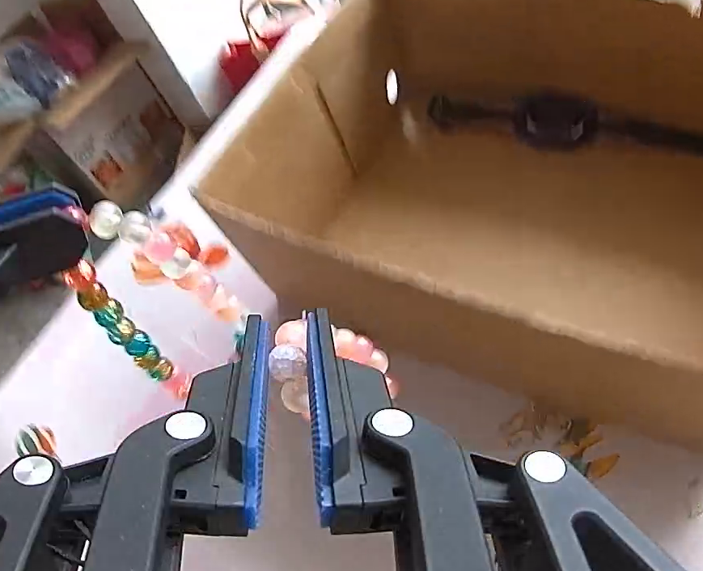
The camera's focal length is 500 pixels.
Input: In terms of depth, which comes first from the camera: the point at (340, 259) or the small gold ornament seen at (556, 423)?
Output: point at (340, 259)
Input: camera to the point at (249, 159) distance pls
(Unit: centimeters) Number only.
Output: 26.7
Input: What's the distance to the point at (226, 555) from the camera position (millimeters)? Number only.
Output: 240
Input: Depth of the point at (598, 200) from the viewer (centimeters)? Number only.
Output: 28.1
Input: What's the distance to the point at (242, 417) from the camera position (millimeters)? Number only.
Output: 88
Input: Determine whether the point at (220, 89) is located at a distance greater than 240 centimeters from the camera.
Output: Nope
